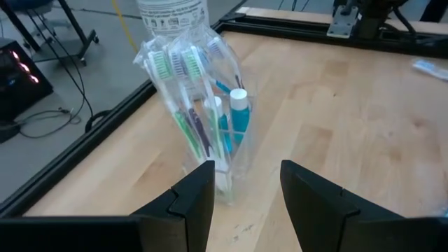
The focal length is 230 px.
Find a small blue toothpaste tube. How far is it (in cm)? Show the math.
Position in the image: (240, 111)
Edges: (231, 116), (249, 116)
Apparent size = 249 - 231 = 18 px
Real size ≈ 2.5 cm
Depth = focal length × real size / apparent size = 230 × 2.5 / 18 = 31.9 cm
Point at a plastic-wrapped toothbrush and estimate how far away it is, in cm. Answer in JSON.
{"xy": [422, 65], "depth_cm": 44.1}
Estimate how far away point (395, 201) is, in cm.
27.2
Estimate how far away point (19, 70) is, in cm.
184.6
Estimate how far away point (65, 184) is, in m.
0.336
